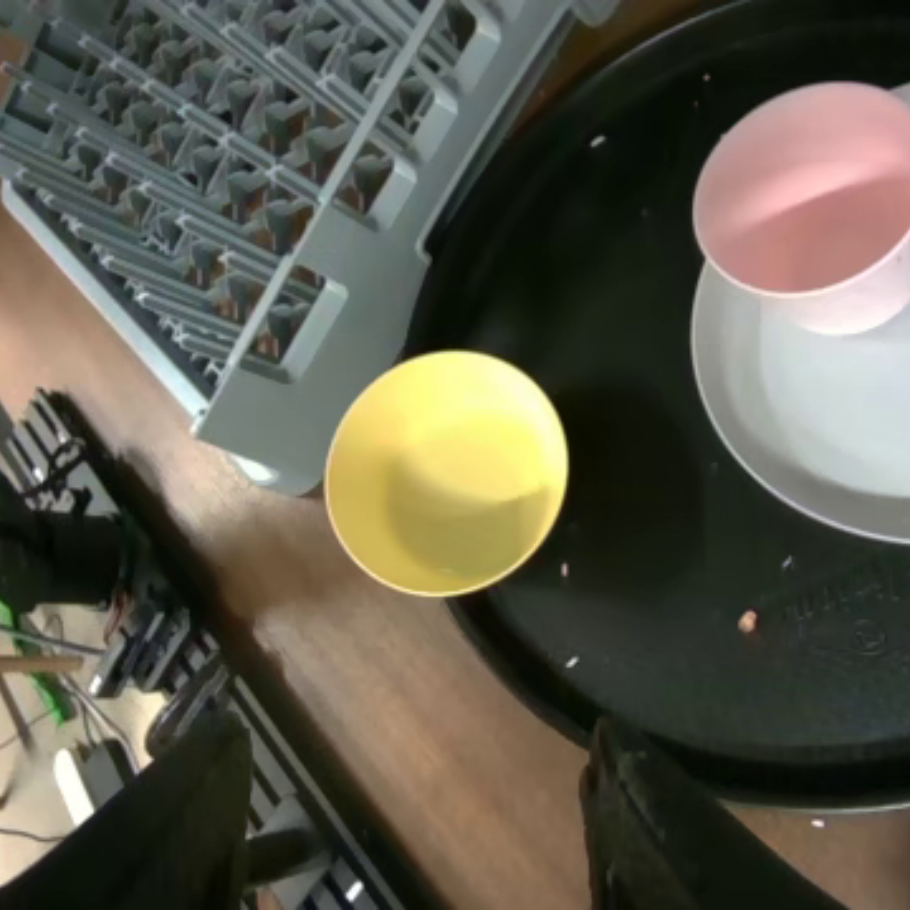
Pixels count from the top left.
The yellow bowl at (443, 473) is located 347 mm from the end effector's fingertips.
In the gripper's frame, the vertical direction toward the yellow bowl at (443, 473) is down.
